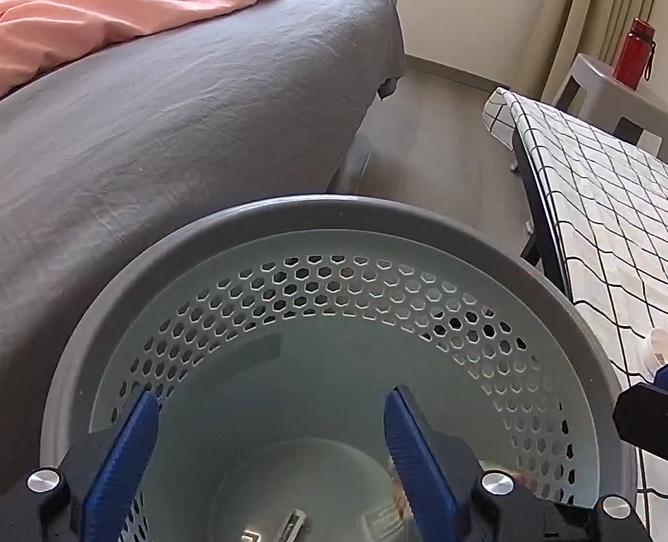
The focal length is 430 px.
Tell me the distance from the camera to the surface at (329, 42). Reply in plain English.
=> Close to 54 cm.
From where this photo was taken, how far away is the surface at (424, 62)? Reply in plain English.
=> The depth is 184 cm.
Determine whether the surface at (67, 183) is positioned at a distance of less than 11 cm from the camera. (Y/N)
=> N.
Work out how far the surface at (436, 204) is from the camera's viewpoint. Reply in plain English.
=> 117 cm, roughly.
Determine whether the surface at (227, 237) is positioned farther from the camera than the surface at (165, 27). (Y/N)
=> N.
